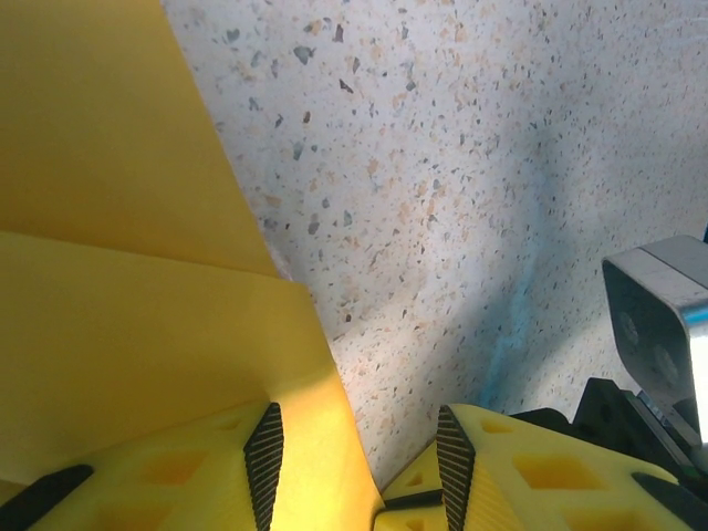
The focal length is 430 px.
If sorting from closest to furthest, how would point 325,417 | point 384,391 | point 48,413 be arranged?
point 48,413 → point 325,417 → point 384,391

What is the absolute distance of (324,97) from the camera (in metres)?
0.089

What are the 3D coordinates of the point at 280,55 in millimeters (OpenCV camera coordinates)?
(-14, -39, 80)

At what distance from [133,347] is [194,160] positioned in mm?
32

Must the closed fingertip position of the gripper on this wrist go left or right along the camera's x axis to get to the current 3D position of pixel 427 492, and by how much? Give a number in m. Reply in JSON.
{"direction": "right", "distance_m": 0.022}

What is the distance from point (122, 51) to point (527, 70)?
0.120 meters

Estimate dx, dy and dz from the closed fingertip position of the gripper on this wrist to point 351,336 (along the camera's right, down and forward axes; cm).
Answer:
(-0.2, -1.6, 1.9)

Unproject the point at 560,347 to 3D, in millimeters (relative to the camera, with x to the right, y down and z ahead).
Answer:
(107, 43, 223)

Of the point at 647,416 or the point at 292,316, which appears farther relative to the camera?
the point at 647,416

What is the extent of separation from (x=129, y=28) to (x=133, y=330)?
4.6 centimetres

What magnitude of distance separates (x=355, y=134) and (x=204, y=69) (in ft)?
0.118

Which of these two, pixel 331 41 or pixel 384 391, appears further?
pixel 384 391

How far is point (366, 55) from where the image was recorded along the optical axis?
93 mm

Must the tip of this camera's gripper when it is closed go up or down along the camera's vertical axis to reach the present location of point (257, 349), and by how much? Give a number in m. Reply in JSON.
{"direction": "up", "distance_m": 0.017}

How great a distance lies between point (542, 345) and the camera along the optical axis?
205mm

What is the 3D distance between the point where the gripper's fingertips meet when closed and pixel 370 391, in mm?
30

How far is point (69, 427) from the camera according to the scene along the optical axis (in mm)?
65

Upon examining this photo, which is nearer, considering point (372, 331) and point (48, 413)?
point (48, 413)

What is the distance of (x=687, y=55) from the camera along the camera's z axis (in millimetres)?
244

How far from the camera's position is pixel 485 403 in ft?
0.584

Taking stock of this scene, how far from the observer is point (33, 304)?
61 mm

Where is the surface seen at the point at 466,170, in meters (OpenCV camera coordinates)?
(0.034, -0.028, 0.128)

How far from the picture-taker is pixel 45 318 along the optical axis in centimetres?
6.2

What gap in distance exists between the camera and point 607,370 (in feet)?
0.987

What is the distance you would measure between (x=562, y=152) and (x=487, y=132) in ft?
0.185

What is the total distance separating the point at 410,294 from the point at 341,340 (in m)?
0.027

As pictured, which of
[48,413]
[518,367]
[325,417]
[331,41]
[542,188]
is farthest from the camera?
[518,367]
